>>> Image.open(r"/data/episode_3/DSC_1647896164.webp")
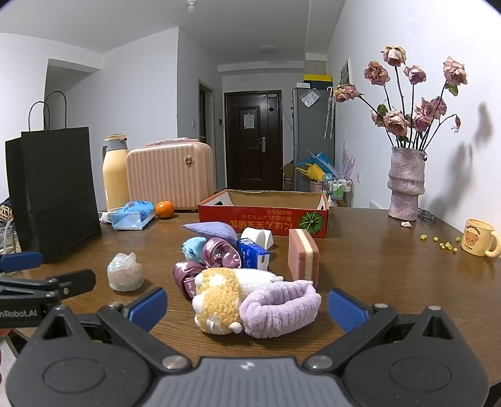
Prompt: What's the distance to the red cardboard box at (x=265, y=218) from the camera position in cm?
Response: 59.9 centimeters

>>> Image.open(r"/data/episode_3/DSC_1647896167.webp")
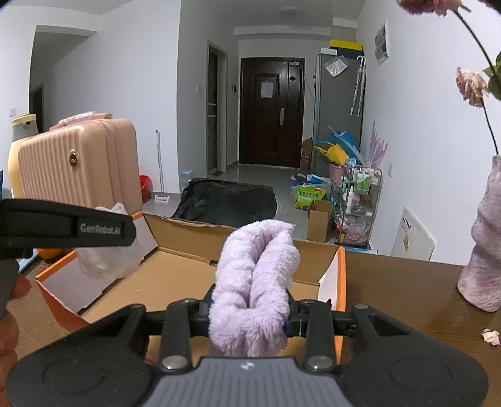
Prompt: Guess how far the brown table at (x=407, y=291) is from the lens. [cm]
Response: 31.2 centimeters

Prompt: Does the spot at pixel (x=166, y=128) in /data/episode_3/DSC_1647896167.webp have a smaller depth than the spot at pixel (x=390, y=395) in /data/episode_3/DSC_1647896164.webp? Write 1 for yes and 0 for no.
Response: 0

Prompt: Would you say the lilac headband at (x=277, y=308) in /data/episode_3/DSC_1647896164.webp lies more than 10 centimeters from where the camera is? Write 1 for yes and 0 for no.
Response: 1

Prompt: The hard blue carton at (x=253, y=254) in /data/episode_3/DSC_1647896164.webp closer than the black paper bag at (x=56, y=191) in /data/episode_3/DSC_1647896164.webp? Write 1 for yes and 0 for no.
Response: 1

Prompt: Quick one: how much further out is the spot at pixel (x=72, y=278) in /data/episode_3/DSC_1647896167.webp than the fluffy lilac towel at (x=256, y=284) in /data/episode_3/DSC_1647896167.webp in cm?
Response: 14.3 centimeters

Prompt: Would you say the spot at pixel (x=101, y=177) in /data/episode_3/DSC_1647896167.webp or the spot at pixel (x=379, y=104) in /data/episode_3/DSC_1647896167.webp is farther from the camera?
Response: the spot at pixel (x=379, y=104) in /data/episode_3/DSC_1647896167.webp

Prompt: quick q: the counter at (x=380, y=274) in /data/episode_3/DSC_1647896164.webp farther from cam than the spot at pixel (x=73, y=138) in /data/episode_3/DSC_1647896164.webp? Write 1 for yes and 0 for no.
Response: 0

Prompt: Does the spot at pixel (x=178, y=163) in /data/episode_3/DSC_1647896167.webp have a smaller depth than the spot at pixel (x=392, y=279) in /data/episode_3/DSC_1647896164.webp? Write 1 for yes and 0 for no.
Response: 0

